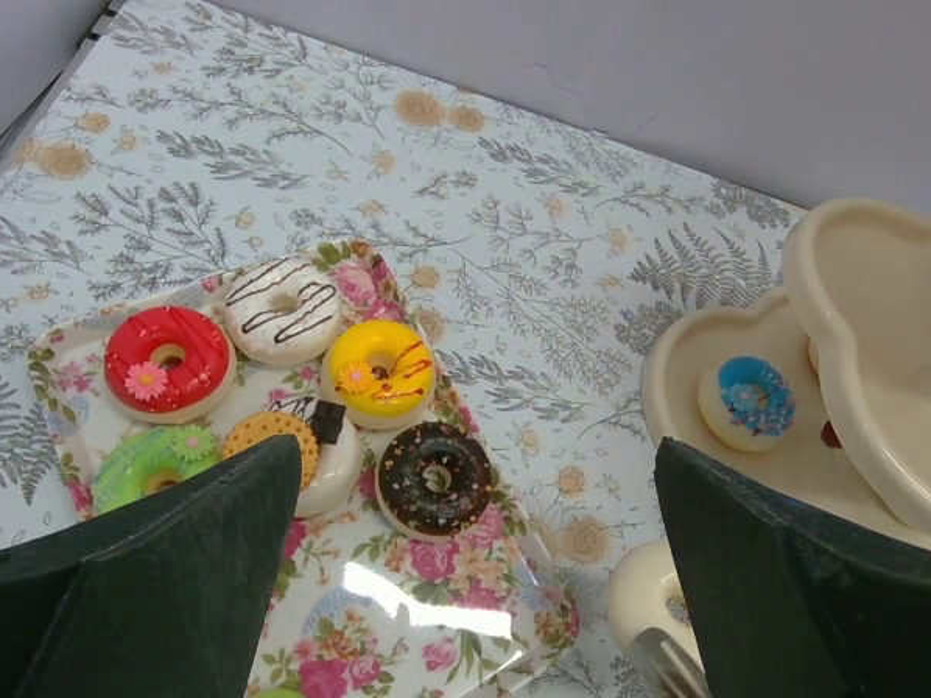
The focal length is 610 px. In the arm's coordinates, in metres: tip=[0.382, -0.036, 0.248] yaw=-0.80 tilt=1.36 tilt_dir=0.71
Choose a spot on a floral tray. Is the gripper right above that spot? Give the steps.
Floral tray: pixel (397, 631)
Spot straight below the gripper: (375, 587)
Gap right in the picture ~ 0.014 m
Gap up in the picture ~ -0.022 m
Picture right, in the arm's axes = (cos(yaw), sin(yaw)) = (cos(-0.80), sin(-0.80)) = (0.697, -0.717)
Picture up, in the arm's axes = (-sin(yaw), cos(yaw)) = (0.717, 0.697)
Move = gap right * picture right + gap up * picture up = 0.014 * (0.697, -0.717) + (-0.022) * (0.717, 0.697) = (-0.006, -0.025) m
New position = tip + move = (0.382, -0.036) + (-0.006, -0.025) = (0.376, -0.061) m
Distance to move = sqrt((-0.006)**2 + (-0.025)**2) = 0.026 m
Lined up (within 0.02 m)? 0.026 >= 0.02, so no
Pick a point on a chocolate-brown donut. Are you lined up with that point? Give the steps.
Chocolate-brown donut: pixel (425, 513)
Spot straight below the gripper: (375, 587)
Gap right in the picture ~ 0.021 m
Gap up in the picture ~ 0.036 m
Picture right, in the arm's axes = (cos(yaw), sin(yaw)) = (cos(-0.80), sin(-0.80)) = (0.697, -0.717)
Picture up, in the arm's axes = (-sin(yaw), cos(yaw)) = (0.717, 0.697)
Move = gap right * picture right + gap up * picture up = 0.021 * (0.697, -0.717) + 0.036 * (0.717, 0.697) = (0.040, 0.010) m
New position = tip + move = (0.382, -0.036) + (0.040, 0.010) = (0.422, -0.026) m
Distance to move = sqrt(0.040**2 + 0.010**2) = 0.041 m
Lined up (within 0.02 m)? 0.041 >= 0.02, so no
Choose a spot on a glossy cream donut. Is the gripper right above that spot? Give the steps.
Glossy cream donut: pixel (284, 304)
Spot straight below the gripper: (375, 587)
Gap right in the picture ~ -0.071 m
Gap up in the picture ~ 0.154 m
Picture right, in the arm's axes = (cos(yaw), sin(yaw)) = (cos(-0.80), sin(-0.80)) = (0.697, -0.717)
Picture up, in the arm's axes = (-sin(yaw), cos(yaw)) = (0.717, 0.697)
Move = gap right * picture right + gap up * picture up = -0.071 * (0.697, -0.717) + 0.154 * (0.717, 0.697) = (0.061, 0.158) m
New position = tip + move = (0.382, -0.036) + (0.061, 0.158) = (0.443, 0.122) m
Distance to move = sqrt(0.061**2 + 0.158**2) = 0.169 m
Lined up (within 0.02 m)? 0.169 >= 0.02, so no
